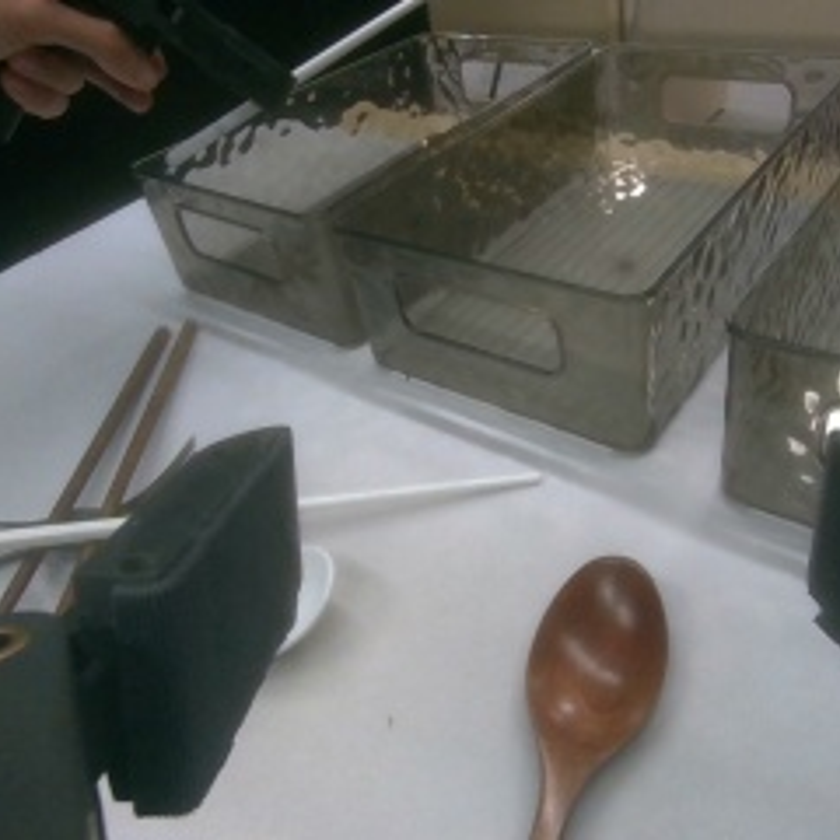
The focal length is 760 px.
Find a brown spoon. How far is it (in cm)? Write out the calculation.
Location: (596, 659)
Edges: (530, 698), (656, 698)
Size in the image = 656 - 530 = 126 px
Physical size: about 3.7 cm
Distance from the camera = focal length * physical size / size in the image = 760 * 3.7 / 126 = 22.3 cm
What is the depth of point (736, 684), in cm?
23.2
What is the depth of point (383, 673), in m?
0.252
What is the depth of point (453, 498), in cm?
30.7
